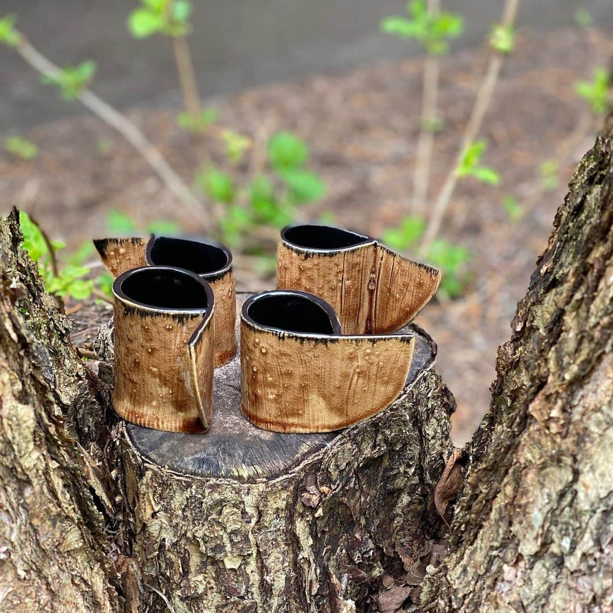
Which object, the bare twig at column 124, row 130 or the green plant shoot at column 45, row 263, has more distance to the camera?
Options: the bare twig | the green plant shoot
the bare twig
Does the tree stump measure less than 37 cm from side to side?
Options: Yes | No
Yes
Does the handbuilt pottery at column 314, row 365 measure wider than 16 cm across?
Options: No | Yes
No
The green plant shoot at column 45, row 263 and the tree stump at column 284, row 500: distance?
Options: 33.0 cm | 62.1 cm
33.0 cm
What's the spatial distance between the bare twig at column 124, row 130 and the handbuilt pottery at column 314, row 365?
Options: 86.3 cm | 41.4 cm
86.3 cm
